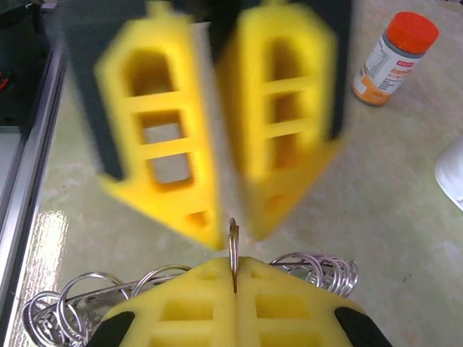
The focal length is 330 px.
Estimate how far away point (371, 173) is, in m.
0.37
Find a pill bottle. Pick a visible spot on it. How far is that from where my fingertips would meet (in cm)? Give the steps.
Where the fingertips would meet: at (234, 274), depth ≈ 9.3 cm
Pill bottle: at (410, 34), depth ≈ 34.6 cm
Forward = object depth − fingertip depth = 34.6 − 9.3 = 25.3 cm
Right of the fingertips ≈ 19.4 cm
Down from the fingertips ≈ -15.8 cm
Distance = √(forward² + right² + down²) = √(25.3² + 19.4² + (-15.8)²) = 35.6 cm
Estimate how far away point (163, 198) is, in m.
0.08
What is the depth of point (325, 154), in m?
0.09
